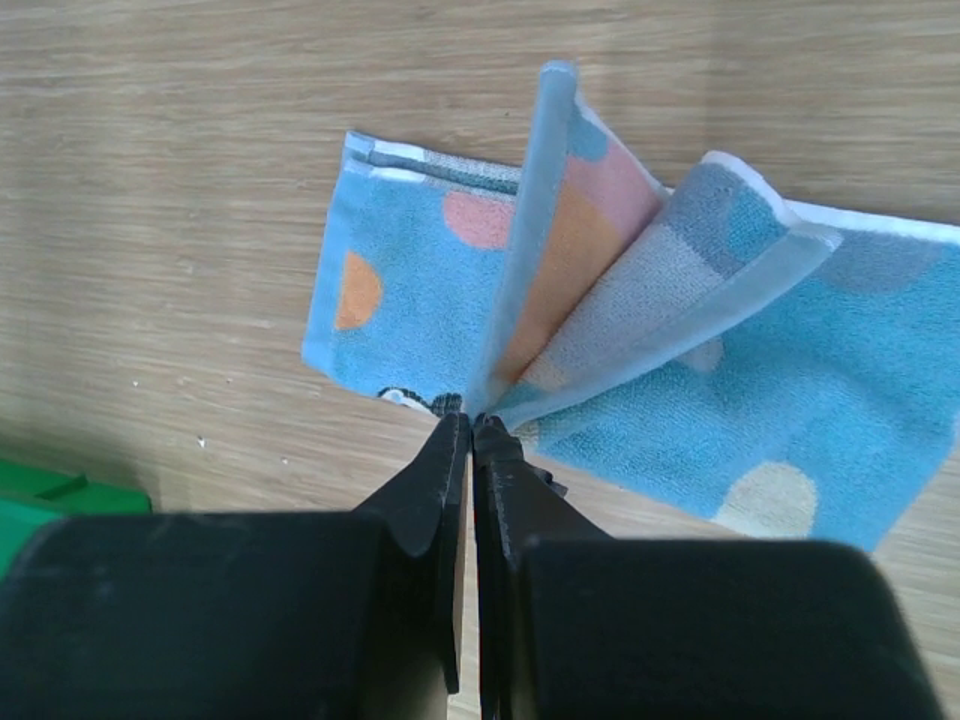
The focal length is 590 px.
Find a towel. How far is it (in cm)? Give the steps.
Pixel: (741, 356)
Edge pixels: (585, 468), (696, 165)
Span in the image = √((696 − 585)² + (468 − 165)²) = 323 px
True span ≈ 13.8 cm
Distance from the camera = focal length × true span / span in the image = 590 × 13.8 / 323 = 25.2 cm
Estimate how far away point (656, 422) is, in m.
0.255
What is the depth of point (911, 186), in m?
0.223
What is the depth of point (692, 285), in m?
0.214
